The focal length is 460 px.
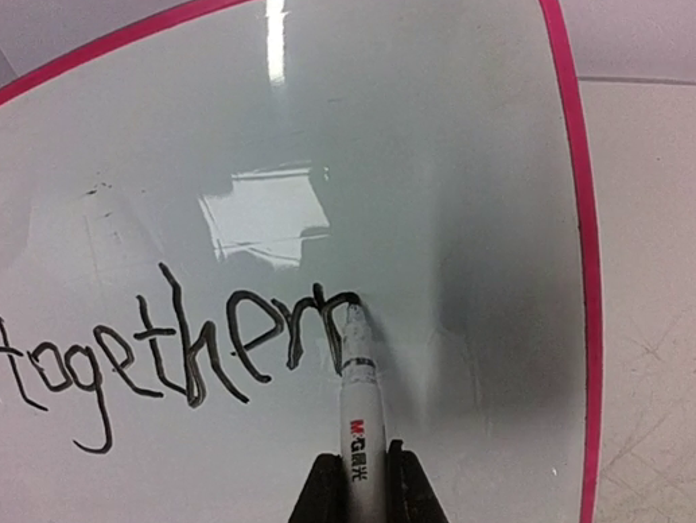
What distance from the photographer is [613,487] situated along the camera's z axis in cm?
21.6

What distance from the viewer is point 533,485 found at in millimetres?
156

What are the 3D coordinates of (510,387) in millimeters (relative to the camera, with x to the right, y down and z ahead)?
(54, 42, 144)

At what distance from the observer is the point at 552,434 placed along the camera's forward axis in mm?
149

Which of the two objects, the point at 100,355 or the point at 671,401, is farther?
the point at 671,401

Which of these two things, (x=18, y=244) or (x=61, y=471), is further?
(x=61, y=471)

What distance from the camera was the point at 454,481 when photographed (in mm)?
157

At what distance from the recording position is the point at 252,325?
145mm

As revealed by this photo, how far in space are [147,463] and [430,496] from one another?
0.463ft

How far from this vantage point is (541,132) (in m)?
0.120

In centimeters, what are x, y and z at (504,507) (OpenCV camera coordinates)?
(6.1, 9.8, 15.9)

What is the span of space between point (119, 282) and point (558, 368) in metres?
0.150

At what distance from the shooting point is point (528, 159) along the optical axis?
0.123 meters

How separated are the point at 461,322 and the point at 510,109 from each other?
0.065 metres

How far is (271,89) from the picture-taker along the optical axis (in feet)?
0.404

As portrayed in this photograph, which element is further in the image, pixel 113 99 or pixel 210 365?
pixel 210 365

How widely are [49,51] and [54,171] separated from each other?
25.75 inches

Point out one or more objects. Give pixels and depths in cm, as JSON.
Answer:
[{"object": "white marker", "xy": [357, 387], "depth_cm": 10.8}, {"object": "board", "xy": [412, 117], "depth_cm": 12.3}]
